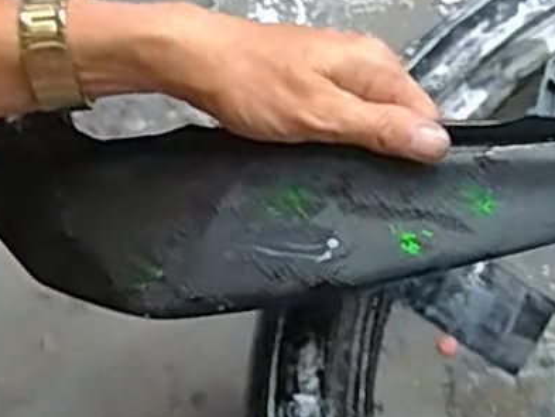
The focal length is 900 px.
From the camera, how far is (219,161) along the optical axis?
1.371 feet

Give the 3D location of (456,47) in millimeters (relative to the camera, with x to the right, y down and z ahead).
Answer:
(105, -94, 516)

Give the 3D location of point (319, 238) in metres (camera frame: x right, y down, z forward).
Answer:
(0.019, 0.013, 0.401)

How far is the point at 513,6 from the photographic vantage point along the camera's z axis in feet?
1.694

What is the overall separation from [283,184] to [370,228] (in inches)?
1.75

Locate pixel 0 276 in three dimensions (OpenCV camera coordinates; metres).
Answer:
(-0.225, 0.056, 0.769)

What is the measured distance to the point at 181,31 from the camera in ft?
1.260

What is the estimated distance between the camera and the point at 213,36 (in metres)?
0.383

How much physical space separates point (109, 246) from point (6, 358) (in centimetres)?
36.5

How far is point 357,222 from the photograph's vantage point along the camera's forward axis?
40.1 centimetres

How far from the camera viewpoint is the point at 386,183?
402 millimetres

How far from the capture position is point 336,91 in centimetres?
37.7

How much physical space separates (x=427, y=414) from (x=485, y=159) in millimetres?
365

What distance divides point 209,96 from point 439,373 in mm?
406

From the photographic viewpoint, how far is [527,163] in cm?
39.4

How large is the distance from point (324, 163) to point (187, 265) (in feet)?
0.250

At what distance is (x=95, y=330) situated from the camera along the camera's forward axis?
2.471ft
